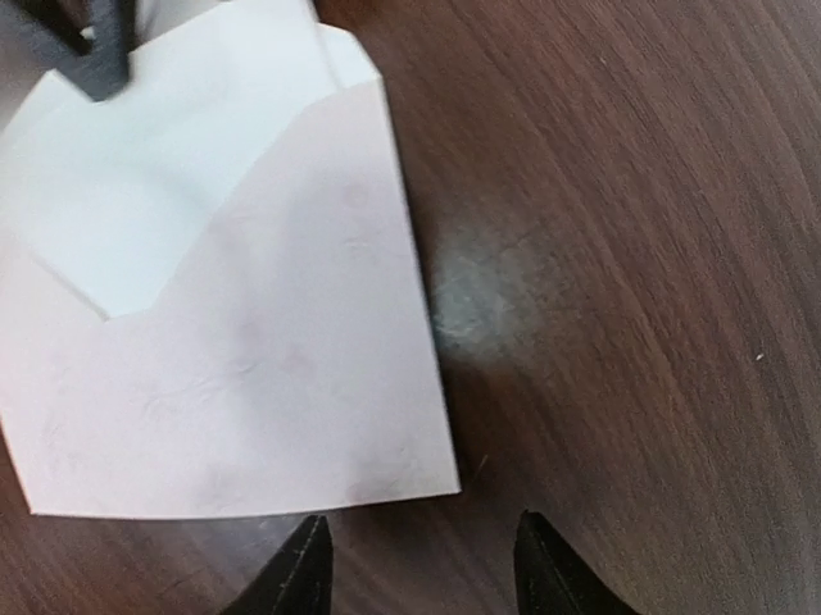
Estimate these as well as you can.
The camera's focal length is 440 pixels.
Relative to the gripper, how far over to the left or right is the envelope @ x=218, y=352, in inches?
For the envelope @ x=218, y=352: 2.2 in left.

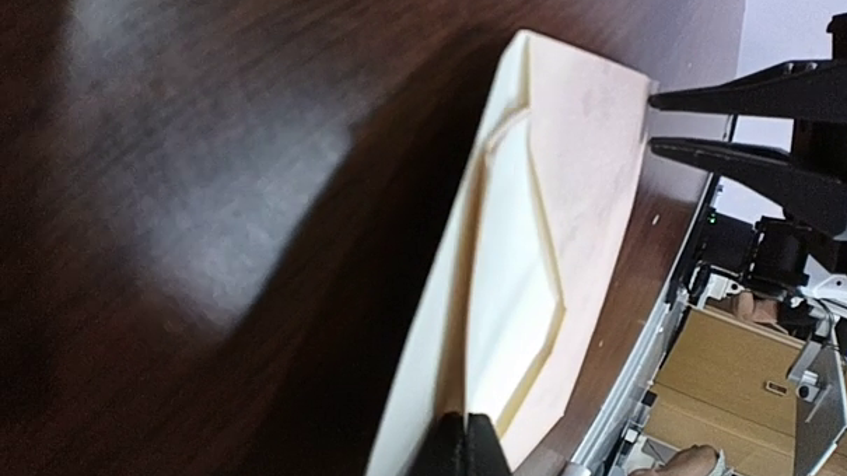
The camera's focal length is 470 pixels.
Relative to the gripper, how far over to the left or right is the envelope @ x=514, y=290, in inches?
For the envelope @ x=514, y=290: 0.4 in right.

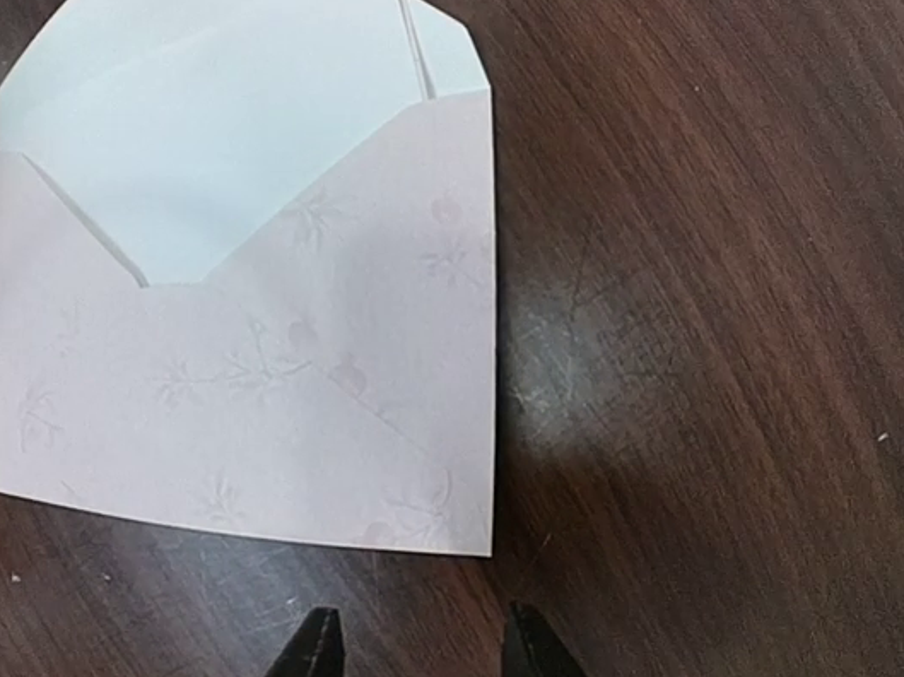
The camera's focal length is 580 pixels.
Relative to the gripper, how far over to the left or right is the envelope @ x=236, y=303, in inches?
For the envelope @ x=236, y=303: 1.8 in left.

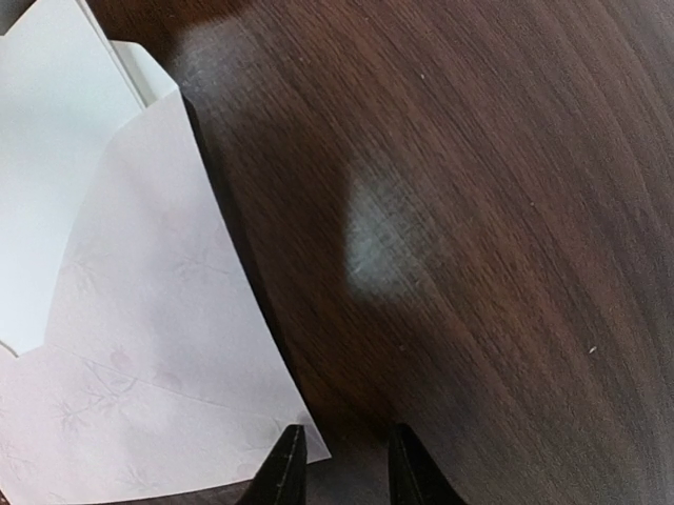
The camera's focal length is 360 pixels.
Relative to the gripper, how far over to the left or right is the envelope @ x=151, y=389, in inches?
For the envelope @ x=151, y=389: 2.3 in left.

